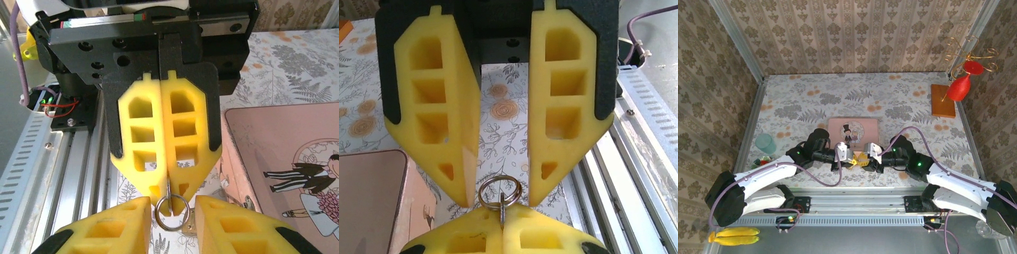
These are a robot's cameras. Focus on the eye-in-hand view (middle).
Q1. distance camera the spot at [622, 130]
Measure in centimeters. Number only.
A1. 31.3

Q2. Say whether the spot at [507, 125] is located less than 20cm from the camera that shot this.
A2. No

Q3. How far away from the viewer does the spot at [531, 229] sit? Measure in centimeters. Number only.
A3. 7.2

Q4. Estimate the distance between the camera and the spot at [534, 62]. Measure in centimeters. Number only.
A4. 7.8

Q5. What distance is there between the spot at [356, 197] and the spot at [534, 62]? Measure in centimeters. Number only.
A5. 17.7

